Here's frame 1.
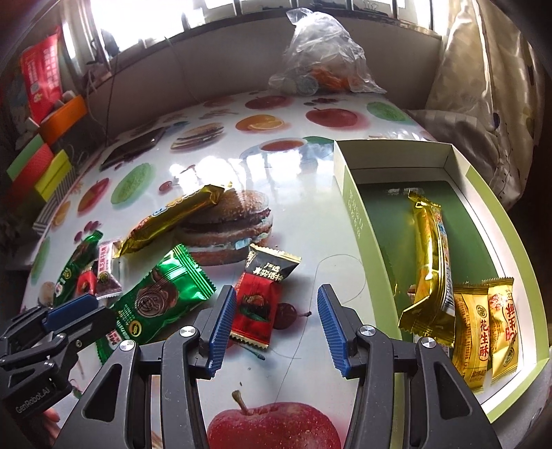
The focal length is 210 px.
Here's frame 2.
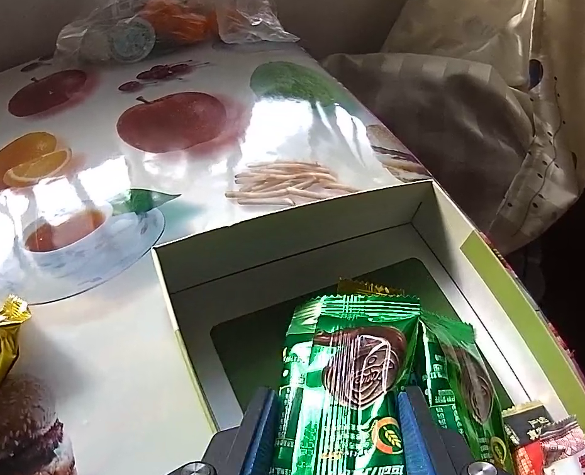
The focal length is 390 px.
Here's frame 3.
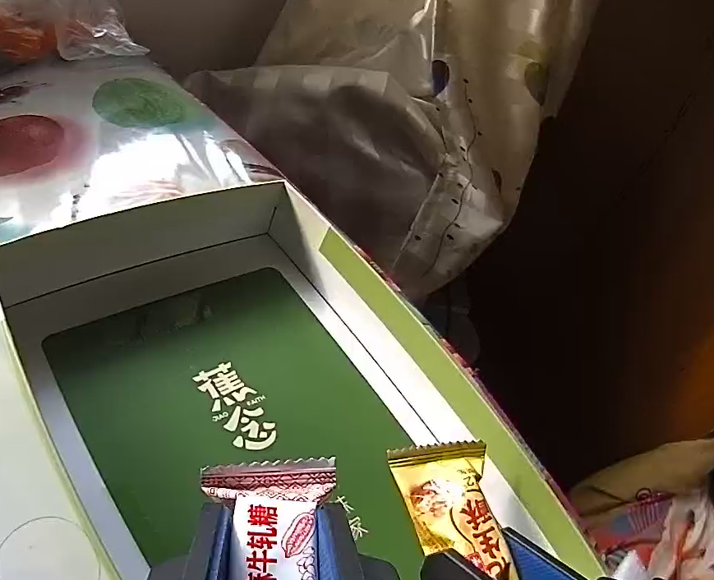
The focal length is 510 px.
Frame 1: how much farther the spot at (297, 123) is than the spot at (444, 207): 0.131 meters
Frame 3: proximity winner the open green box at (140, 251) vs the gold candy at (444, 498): The gold candy
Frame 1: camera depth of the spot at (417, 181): 0.178 meters
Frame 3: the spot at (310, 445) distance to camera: 0.189 meters
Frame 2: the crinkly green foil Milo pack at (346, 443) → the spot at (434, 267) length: 0.132 meters
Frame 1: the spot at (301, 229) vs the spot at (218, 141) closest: The spot at (301, 229)
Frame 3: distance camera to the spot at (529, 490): 0.184 meters
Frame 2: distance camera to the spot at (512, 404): 0.156 meters
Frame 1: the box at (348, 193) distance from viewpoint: 0.156 meters
